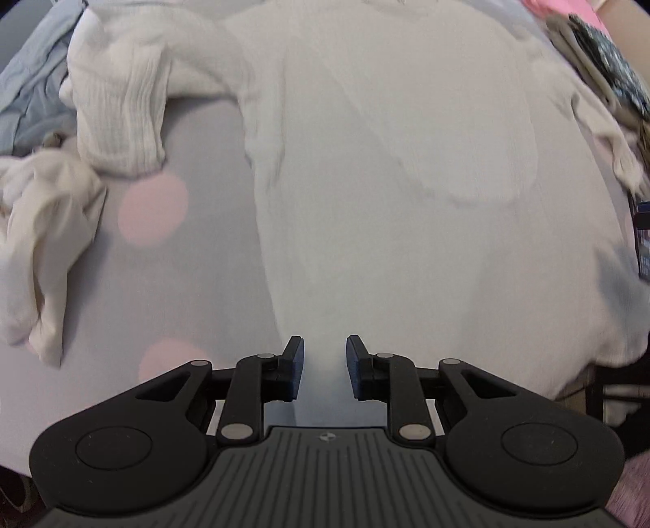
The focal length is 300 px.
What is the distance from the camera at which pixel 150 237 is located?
0.223 meters

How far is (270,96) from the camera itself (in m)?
0.254

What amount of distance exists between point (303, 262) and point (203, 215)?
91 mm

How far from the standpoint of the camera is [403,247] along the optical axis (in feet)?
0.773

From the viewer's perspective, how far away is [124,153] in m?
0.205

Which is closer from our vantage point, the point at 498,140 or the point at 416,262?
the point at 416,262

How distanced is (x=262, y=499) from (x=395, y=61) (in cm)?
38.6

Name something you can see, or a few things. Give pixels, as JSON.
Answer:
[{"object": "crumpled cream garment", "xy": [44, 227]}]

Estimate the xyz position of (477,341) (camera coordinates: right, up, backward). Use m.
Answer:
(0.131, -0.060, -0.235)

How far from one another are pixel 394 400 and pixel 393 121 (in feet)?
0.851

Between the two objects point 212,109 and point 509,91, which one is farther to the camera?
point 509,91

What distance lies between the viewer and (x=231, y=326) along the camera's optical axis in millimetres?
217

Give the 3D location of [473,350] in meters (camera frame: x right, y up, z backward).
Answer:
(0.125, -0.067, -0.233)

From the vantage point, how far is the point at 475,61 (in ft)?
1.030

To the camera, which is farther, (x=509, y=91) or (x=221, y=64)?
(x=509, y=91)

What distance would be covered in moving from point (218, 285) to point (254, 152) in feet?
0.381

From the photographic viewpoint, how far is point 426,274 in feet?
0.769

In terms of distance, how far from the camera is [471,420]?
0.059 meters
